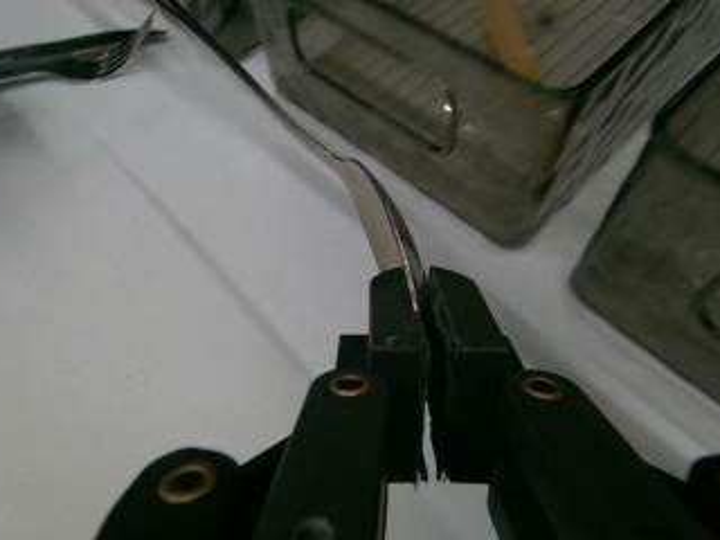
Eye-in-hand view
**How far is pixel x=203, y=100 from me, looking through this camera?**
It's 25.2cm away.

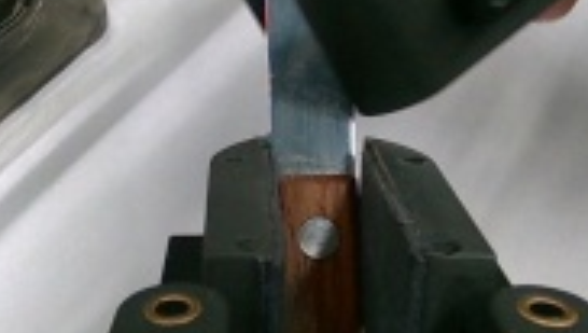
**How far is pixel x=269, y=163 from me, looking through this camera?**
It's 9.3cm away.

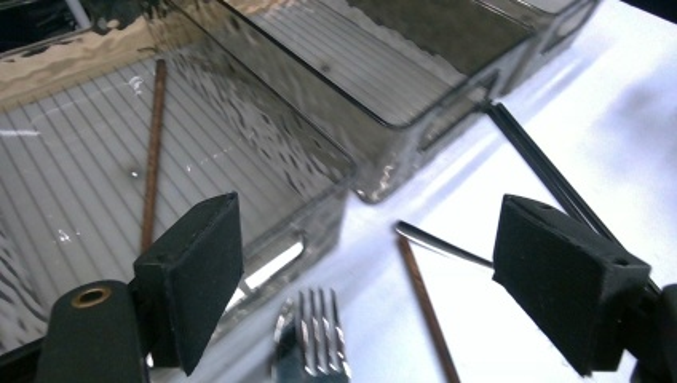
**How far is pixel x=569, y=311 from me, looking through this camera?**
It's 7.1cm away.

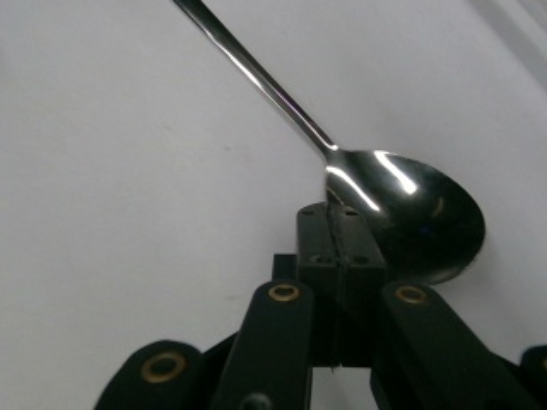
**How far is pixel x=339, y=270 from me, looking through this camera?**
It's 7.0cm away.

